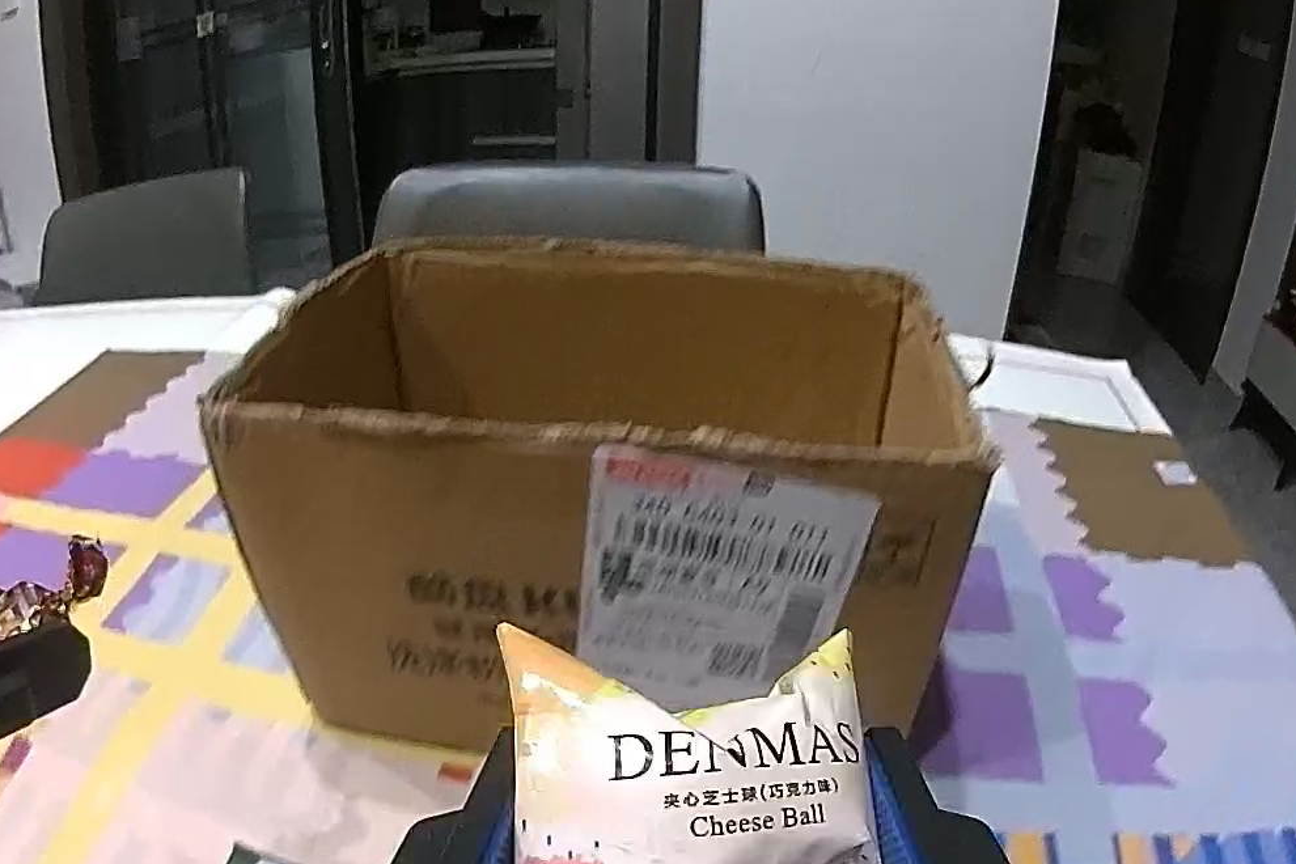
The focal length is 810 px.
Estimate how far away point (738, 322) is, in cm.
33.0
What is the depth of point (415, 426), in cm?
20.4
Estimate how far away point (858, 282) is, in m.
0.314
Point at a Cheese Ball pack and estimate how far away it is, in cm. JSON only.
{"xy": [638, 808], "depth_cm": 9.1}
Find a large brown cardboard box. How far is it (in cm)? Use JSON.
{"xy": [406, 436], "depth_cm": 20.7}
